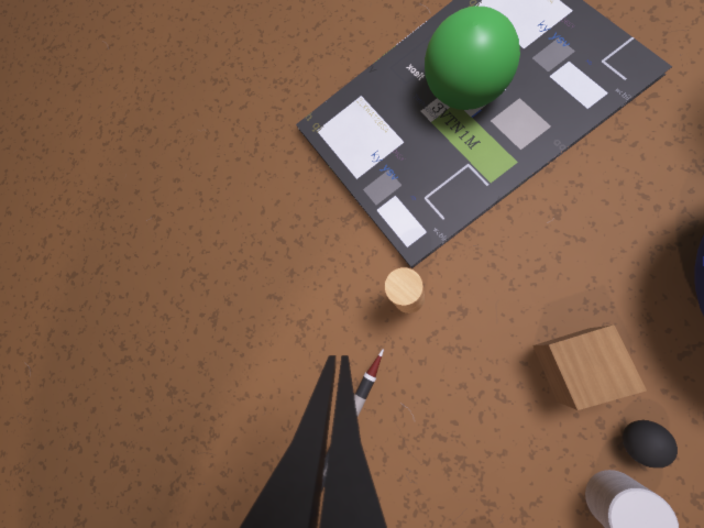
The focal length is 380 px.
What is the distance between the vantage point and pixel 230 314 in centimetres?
32.2

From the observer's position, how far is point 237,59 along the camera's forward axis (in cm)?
38.0

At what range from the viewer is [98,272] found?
359 mm

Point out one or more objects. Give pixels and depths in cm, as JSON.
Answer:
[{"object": "ball", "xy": [649, 443], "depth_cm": 22.2}, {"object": "cube", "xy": [589, 367], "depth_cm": 22.4}, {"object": "book", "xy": [483, 151], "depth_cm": 29.7}, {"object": "cylinder", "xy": [626, 503], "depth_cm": 21.0}]

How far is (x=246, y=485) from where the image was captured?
28.9cm

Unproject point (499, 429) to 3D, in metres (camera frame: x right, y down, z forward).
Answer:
(0.102, 0.114, 0.262)

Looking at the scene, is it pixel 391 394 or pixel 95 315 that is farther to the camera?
pixel 95 315

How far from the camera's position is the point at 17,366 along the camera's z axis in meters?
0.355

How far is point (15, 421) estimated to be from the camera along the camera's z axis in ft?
1.124

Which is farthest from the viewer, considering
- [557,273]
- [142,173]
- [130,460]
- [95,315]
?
[142,173]

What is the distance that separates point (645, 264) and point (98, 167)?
48.8 centimetres

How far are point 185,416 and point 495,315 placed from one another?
25.9 centimetres

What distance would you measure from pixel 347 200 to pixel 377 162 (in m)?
0.041

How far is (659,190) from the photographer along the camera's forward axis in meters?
0.273

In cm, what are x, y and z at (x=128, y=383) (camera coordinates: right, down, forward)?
(-19.3, 10.3, 32.8)

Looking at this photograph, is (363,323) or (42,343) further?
(42,343)

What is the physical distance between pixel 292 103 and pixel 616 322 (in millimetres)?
318

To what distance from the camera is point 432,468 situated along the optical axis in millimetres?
265
